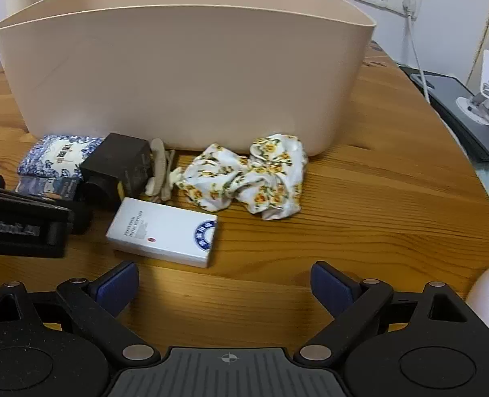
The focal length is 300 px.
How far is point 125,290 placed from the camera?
10.9 centimetres

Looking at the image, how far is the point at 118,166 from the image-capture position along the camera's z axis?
6.62 inches

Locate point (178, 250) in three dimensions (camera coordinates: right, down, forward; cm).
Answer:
(-3.4, 2.8, 15.3)

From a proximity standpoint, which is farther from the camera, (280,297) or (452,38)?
(452,38)

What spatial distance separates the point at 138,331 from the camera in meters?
0.133

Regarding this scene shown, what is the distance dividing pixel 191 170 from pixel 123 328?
14.4 cm

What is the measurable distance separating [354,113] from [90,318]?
31.4cm

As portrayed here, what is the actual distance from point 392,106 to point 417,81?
286 millimetres

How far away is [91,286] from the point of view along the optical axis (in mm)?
88

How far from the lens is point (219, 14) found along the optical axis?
13.9 cm

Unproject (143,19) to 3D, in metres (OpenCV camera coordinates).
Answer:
(-0.054, -0.098, 0.138)

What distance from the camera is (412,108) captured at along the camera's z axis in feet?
1.132

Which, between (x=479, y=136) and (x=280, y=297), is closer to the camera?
(x=280, y=297)

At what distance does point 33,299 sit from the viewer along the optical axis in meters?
0.073

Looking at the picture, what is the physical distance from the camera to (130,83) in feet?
0.561

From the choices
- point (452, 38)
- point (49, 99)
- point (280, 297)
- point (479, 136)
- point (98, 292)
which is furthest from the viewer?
point (452, 38)

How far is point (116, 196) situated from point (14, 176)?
11.4cm
